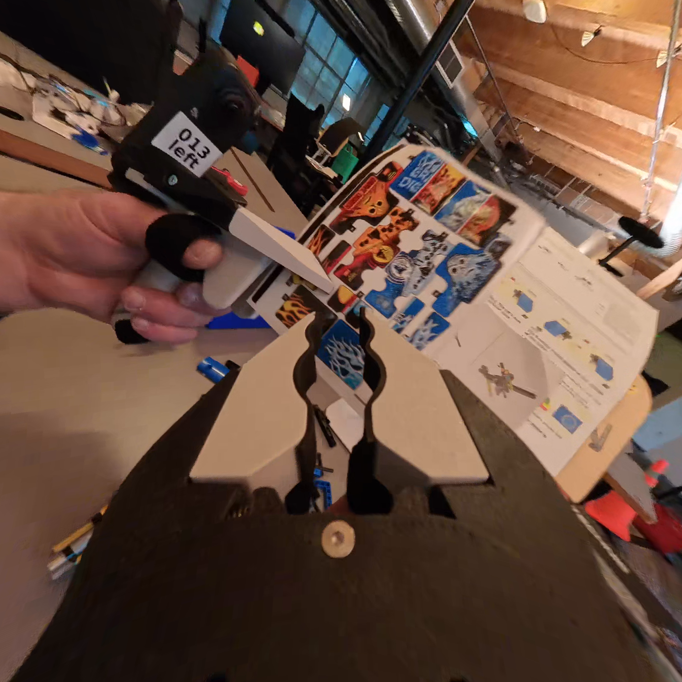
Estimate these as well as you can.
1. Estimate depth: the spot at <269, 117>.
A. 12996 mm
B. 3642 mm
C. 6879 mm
B
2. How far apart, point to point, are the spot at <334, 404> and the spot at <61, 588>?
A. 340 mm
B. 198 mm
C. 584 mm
A
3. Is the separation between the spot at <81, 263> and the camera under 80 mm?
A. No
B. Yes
A
